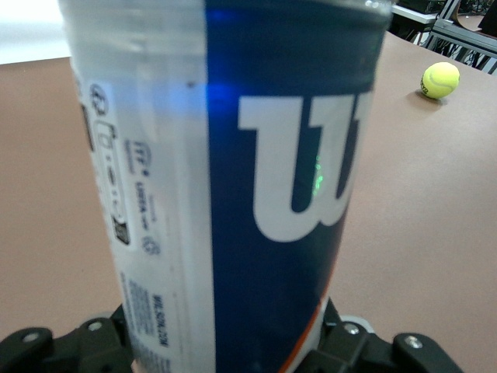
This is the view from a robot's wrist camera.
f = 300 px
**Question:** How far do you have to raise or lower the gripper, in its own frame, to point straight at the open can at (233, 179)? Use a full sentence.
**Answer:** Relative to where the jaws point in the wrist view, the open can at (233, 179) is 7.3 cm up.

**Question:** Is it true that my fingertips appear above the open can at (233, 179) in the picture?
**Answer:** No.

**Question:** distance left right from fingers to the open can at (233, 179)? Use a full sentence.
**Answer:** With respect to the gripper tips, the lateral displacement of the open can at (233, 179) is 0.7 cm to the right.

